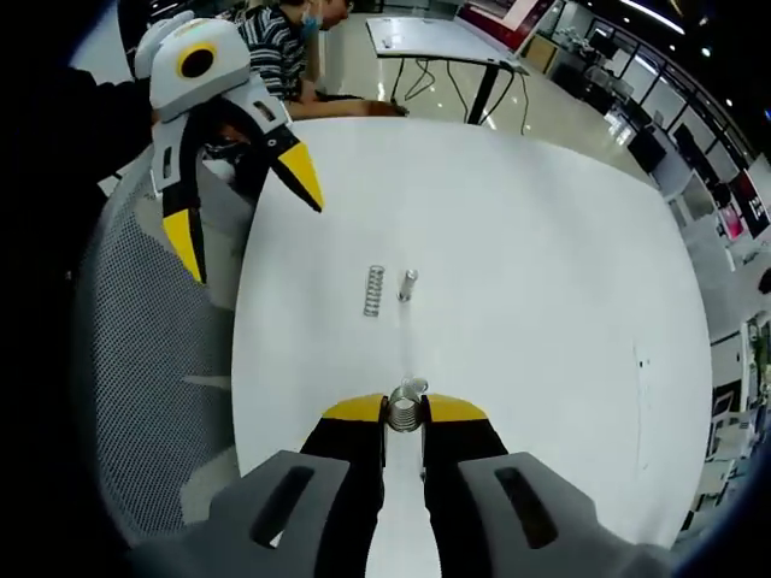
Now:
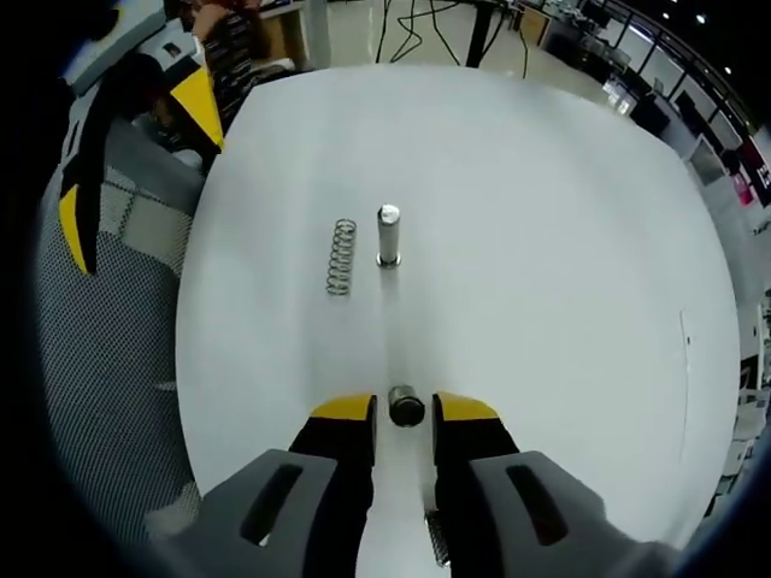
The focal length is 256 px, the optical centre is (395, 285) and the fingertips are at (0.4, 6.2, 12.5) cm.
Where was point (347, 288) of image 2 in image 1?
[377, 312]
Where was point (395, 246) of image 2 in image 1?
[412, 288]
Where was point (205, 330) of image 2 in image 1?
[263, 339]
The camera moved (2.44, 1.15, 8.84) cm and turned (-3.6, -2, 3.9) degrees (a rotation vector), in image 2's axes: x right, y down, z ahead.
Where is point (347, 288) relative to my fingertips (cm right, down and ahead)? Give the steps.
Match in image 1: (377, 312)
Lens distortion: small
Without the rotation = (377, 312) rotated by (3.6, 2, -3.9) degrees = (387, 297)
Parallax in x = 387 - 347 = 40 px
Pixels from centre = 387 - 395 = -8 px
Depth = (focal length × move right - pixels from centre × move ahead) / parallax = (256 × 2.44 - (-8) × 8.84) / 40 = (624.64 - (-70.72)) / 40 = 695.36 / 40 = 17.4 cm
Right of the camera = (x - centre x) × depth / focal length = (347 - 395) × 17.4 / 256 = -3.3 cm
Down from the camera = (y - centre y) × depth / focal length = (288 - 285) × 17.4 / 256 = 0.2 cm
Offset = (right, down, depth) - fingertips = (-3.3, 0.2, 17.4) - (0.4, 6.2, 12.5) = (-3.7, -6.0, 4.9) cm
Would the fingertips close on that exact spot? no
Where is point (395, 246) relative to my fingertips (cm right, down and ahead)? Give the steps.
Match in image 1: (412, 288)
Lens distortion: small
Without the rotation = (412, 288) rotated by (3.6, 2, -3.9) degrees = (421, 270)
Parallax in x = 421 - 395 = 26 px
Pixels from centre = 421 - 395 = 26 px
Depth = (focal length × move right - pixels from centre × move ahead) / parallax = (256 × 2.44 - 26 × 8.84) / 26 = (624.64 - 229.84) / 26 = 394.8 / 26 = 15.2 cm
Right of the camera = (x - centre x) × depth / focal length = (395 - 395) × 15.2 / 256 = 0.0 cm
Down from the camera = (y - centre y) × depth / focal length = (246 - 285) × 15.2 / 256 = -2.3 cm
Offset = (right, down, depth) - fingertips = (0.0, -2.3, 15.2) - (0.4, 6.2, 12.5) = (-0.4, -8.5, 2.7) cm
Would the fingertips close on that exact spot? no
